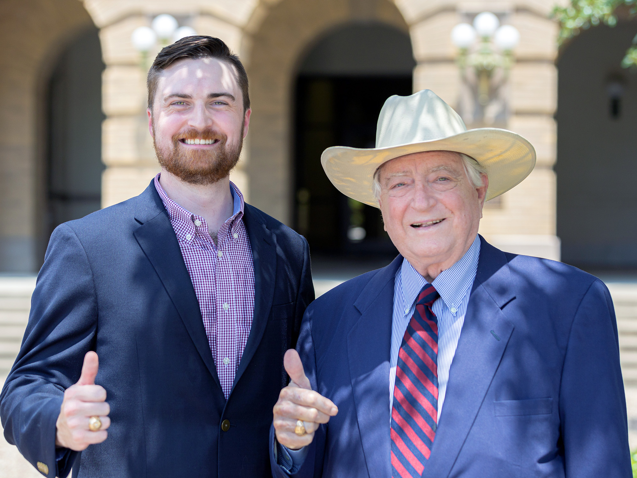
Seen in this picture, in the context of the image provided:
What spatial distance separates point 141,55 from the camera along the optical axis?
9462 mm

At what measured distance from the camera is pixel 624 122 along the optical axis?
48.4ft

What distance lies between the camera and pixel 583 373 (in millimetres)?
1796

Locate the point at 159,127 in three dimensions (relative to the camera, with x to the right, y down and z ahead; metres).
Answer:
(-0.54, -0.38, 2.29)

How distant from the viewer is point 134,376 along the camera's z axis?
210 centimetres

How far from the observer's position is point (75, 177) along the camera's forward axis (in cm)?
1487

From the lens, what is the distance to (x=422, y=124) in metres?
2.06

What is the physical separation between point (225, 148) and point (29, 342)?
0.87 meters

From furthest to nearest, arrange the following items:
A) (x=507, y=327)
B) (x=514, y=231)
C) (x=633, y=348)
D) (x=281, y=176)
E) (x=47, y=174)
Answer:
(x=47, y=174), (x=281, y=176), (x=514, y=231), (x=633, y=348), (x=507, y=327)

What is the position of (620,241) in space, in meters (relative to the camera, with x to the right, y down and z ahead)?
(6.64, 0.06, 14.91)

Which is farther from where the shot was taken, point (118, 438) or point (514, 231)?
point (514, 231)

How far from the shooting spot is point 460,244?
2080 mm

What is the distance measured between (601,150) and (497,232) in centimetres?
691

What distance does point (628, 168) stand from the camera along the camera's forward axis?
14795 millimetres

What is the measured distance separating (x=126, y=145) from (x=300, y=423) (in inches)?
343

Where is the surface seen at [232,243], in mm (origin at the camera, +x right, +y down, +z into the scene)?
(-301, 17, 2364)

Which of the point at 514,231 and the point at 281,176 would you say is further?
the point at 281,176

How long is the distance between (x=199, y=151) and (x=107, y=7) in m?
8.61

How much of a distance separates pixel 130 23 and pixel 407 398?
9.17 m

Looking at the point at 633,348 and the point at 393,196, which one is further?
the point at 633,348

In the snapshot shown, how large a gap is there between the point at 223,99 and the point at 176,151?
24cm

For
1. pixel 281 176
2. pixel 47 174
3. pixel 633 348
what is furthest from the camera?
pixel 47 174

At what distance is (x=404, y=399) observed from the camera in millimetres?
1925
